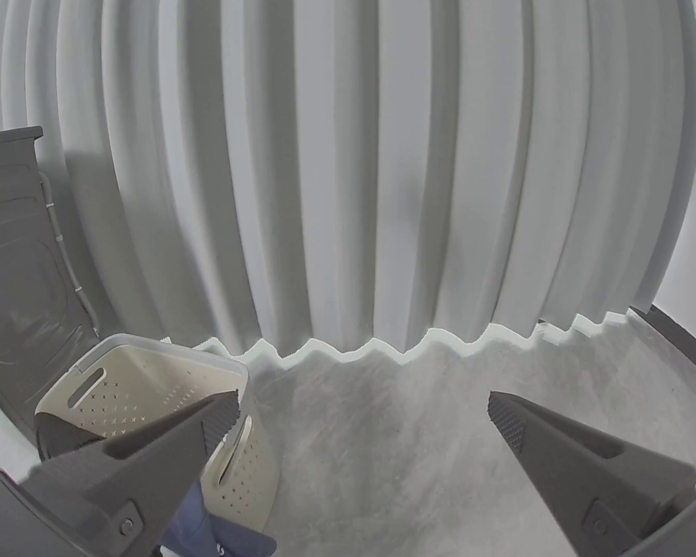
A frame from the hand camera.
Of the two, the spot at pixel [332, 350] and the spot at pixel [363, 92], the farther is the spot at pixel [332, 350].
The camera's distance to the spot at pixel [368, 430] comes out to 655 mm.
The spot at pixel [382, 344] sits 931 mm from the camera.
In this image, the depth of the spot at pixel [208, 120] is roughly 562 mm.
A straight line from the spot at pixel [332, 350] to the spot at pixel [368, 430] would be 327 mm long.
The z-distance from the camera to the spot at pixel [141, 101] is 531 mm.
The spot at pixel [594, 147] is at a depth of 568 mm.
